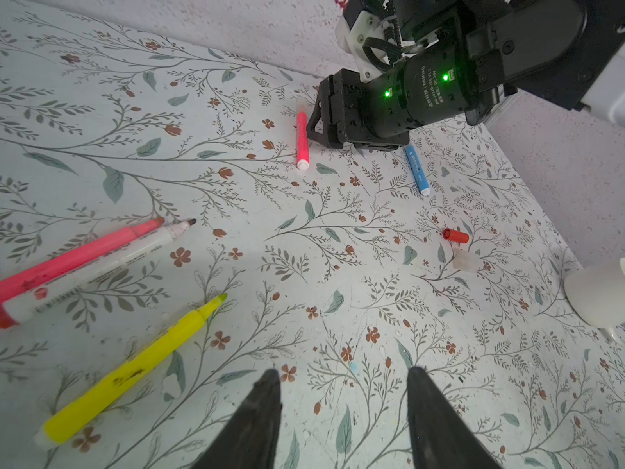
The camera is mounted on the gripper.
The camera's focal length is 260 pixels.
### To help a person at the camera spot the loose red cap located at (455, 235), should I tell them it's left or right of the white pen located at (96, 271)?
right

### If objects are stored in an array ordered by image column, with index 0 at the left, which gets the last index: the yellow pen located at (132, 366) or the blue pen located at (416, 171)?
the blue pen

### If the white pen located at (96, 271) were moved halfway toward the blue pen located at (416, 171), would it then be right of the blue pen located at (416, 171) in the camera's view?
no

### If the screen darkens row by row starting at the bottom, which of the yellow pen located at (132, 366) or the pink pen located at (75, 256) goes dark first?
the yellow pen

### To keep clear of the yellow pen located at (132, 366), which way should the gripper head, right or left, from the camera's view?
right

### Between saying the loose red cap located at (455, 235) is on the photo's right and saying it is on the photo's left, which is accurate, the first or the second?
the first

